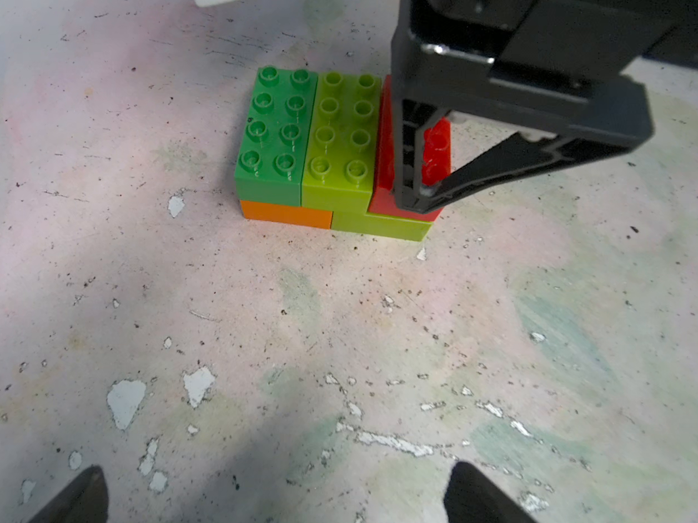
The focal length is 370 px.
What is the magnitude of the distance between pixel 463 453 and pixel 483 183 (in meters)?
0.105

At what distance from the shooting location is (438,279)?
197 millimetres

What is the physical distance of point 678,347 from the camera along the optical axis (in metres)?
0.200

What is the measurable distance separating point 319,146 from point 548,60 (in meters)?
0.100

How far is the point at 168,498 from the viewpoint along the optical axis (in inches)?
5.89

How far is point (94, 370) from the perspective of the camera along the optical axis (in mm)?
162

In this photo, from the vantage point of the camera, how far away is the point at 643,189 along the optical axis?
0.744ft

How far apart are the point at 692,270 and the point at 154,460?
266 millimetres

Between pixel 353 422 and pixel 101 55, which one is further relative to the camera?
pixel 101 55

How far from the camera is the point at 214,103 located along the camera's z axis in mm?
218

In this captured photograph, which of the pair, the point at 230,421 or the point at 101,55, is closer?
the point at 230,421

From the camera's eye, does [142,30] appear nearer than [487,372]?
No

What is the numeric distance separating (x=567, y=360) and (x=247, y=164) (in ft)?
0.546

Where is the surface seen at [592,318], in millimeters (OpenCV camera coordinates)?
(110, 25, 199)

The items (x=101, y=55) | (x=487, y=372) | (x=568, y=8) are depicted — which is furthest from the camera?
(x=101, y=55)

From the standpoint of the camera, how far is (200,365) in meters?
0.169

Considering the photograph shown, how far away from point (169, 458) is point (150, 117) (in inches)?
7.09

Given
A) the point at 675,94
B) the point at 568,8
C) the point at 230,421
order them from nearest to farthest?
the point at 568,8, the point at 230,421, the point at 675,94

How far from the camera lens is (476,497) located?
0.283ft

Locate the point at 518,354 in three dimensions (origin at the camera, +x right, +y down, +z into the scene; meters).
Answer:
(0.074, 0.040, 0.189)

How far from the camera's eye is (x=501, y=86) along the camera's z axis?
0.090m

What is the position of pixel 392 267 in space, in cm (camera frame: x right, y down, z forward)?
(2.0, 0.3, 19.6)

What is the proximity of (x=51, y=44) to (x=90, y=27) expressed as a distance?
29 mm
